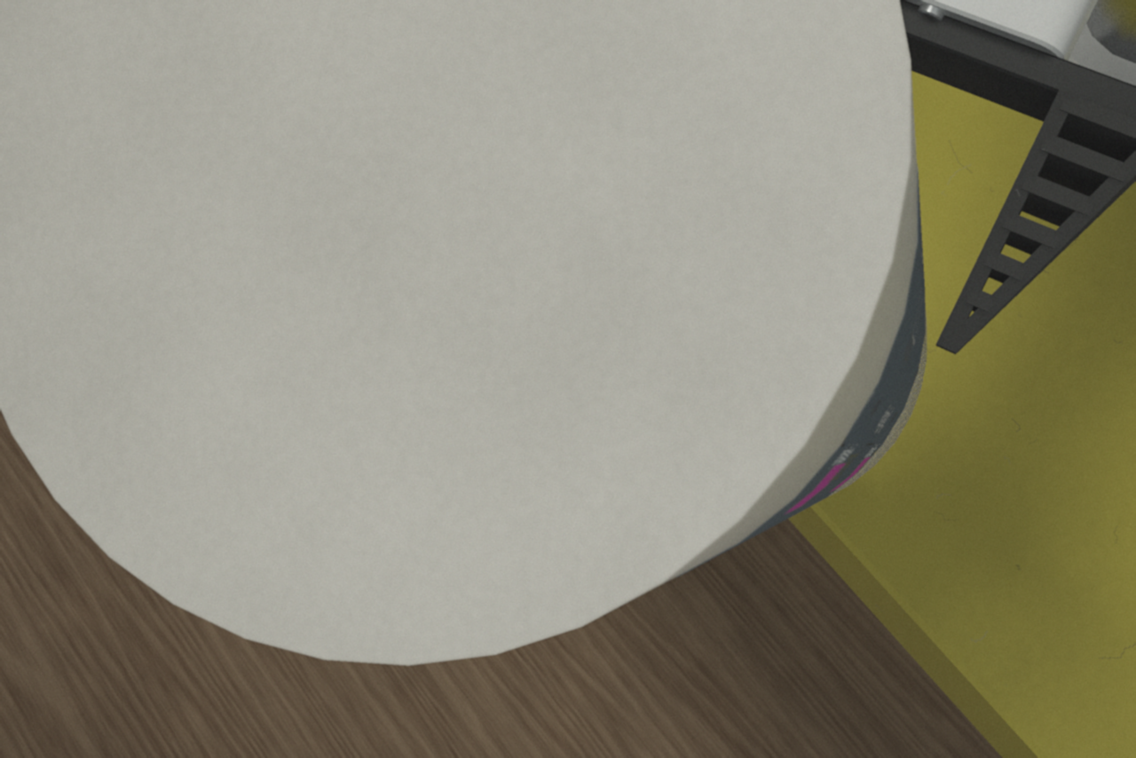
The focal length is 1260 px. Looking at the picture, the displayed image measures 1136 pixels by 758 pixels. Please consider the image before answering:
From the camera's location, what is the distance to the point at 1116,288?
1.667 ft

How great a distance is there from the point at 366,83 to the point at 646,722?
1.173 metres

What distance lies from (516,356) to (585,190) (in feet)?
0.048

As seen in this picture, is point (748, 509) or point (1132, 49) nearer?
point (748, 509)

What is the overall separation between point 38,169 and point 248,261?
0.079 ft

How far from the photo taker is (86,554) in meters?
1.285

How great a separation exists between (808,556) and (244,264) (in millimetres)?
1232

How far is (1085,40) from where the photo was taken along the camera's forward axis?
518mm

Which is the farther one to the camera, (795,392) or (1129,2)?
(1129,2)

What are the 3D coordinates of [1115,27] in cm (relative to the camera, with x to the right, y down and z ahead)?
(22.1, -14.2, 50.7)

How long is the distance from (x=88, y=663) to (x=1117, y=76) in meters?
1.084

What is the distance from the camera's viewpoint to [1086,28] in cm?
52.1

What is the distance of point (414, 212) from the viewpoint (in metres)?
0.106

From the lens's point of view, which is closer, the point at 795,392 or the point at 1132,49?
the point at 795,392

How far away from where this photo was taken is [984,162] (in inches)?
21.01

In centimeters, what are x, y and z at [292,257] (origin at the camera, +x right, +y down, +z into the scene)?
(-2.4, -1.0, 10.9)

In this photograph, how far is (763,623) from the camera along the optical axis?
1.264m

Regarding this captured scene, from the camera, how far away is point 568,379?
0.332 ft

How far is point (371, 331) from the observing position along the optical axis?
10.6 centimetres

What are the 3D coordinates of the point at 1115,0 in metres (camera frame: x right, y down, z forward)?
(0.218, -0.150, 0.500)
